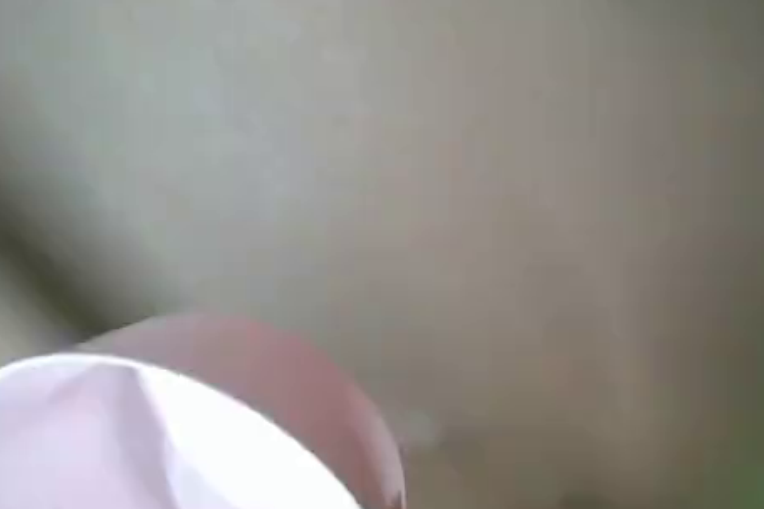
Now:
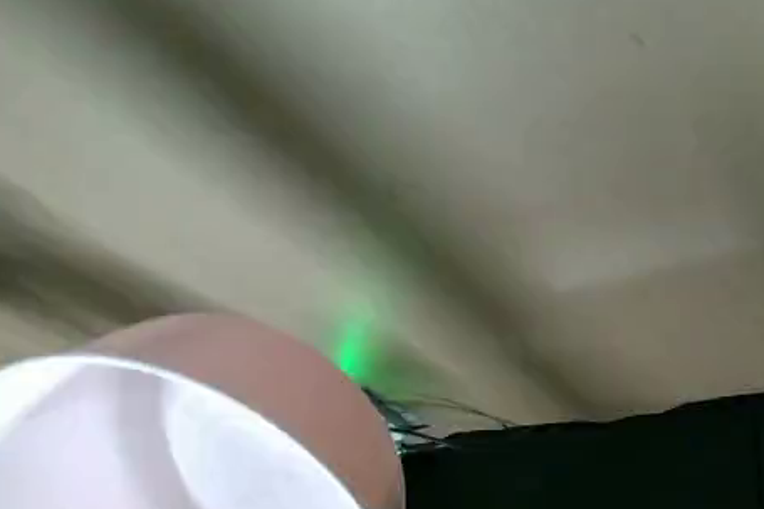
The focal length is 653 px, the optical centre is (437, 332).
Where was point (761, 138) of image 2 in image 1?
[415, 361]
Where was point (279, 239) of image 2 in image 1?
hidden
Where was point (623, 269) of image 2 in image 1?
hidden
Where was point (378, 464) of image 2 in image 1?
moved
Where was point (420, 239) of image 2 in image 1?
hidden
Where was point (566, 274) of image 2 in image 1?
hidden
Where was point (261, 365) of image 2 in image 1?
moved
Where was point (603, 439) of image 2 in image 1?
out of view
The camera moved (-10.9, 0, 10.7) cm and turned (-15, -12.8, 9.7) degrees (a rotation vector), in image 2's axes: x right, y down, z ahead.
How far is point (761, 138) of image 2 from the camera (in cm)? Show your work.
Match in image 1: (415, 361)
Lens distortion: small
Corrected for the turn = (415, 361) rotated by (15, 12.8, -9.7) degrees = (554, 177)
Parallax in x = 554 − 761 = -207 px
Pixels from centre = 554 − 437 = 117 px
Depth = (focal length × move right − pixels from centre × move ahead) ÷ parallax = (653 × (-10.9) − 117 × 10.7) ÷ (-207) = (-7117.7 − 1251.9) ÷ (-207) = -8369.6 ÷ (-207) = 40.4 cm
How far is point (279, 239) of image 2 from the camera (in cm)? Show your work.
Match in image 1: hidden, so can't triangulate
Depth ≈ 56.9 cm
